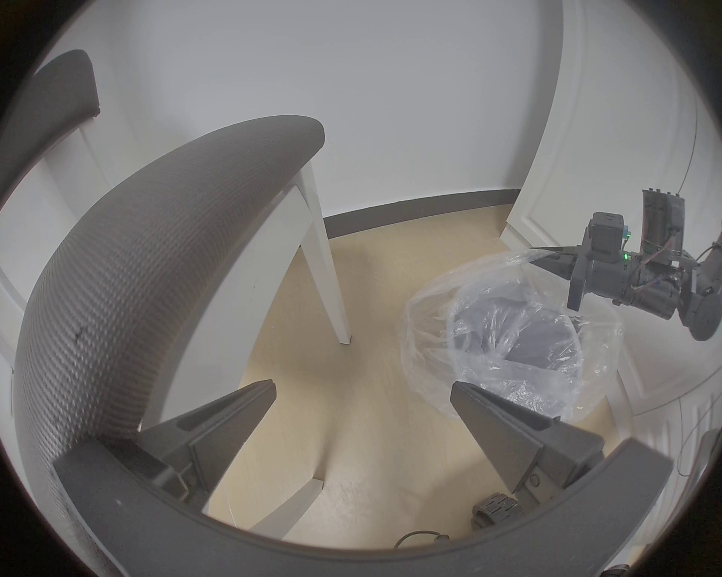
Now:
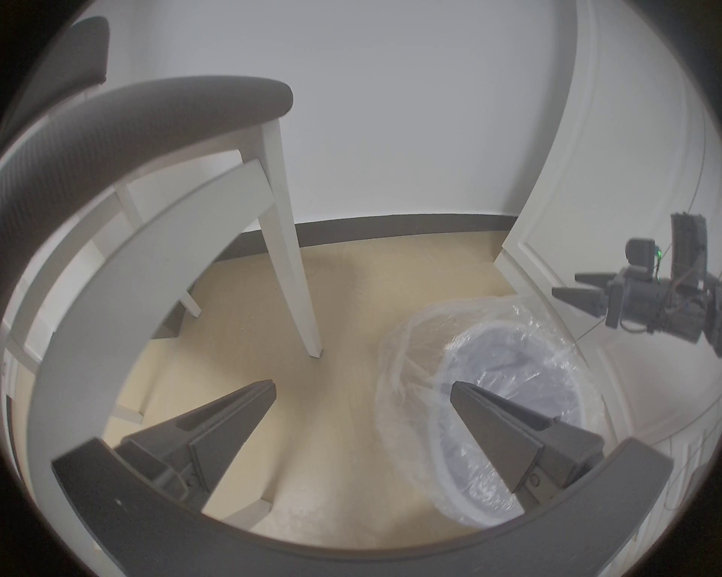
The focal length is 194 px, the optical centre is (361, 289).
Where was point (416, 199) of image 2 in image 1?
[419, 184]
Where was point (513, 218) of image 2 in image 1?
[515, 191]
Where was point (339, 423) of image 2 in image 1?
[374, 400]
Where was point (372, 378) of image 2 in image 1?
[398, 356]
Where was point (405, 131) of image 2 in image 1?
[402, 120]
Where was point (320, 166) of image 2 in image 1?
[325, 164]
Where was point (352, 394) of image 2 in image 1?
[382, 372]
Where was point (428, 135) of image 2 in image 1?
[424, 122]
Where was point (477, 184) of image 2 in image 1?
[477, 162]
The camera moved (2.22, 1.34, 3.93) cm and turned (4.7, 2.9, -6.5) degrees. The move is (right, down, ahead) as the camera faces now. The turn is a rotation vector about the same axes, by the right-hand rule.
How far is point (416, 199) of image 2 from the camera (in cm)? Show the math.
Same point in image 1: (419, 184)
Lens distortion: too large to triangulate
Depth by eye ≈ 61.9 cm
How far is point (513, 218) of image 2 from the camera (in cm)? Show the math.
Same point in image 1: (515, 191)
Lens distortion: too large to triangulate
Depth by eye ≈ 78.2 cm
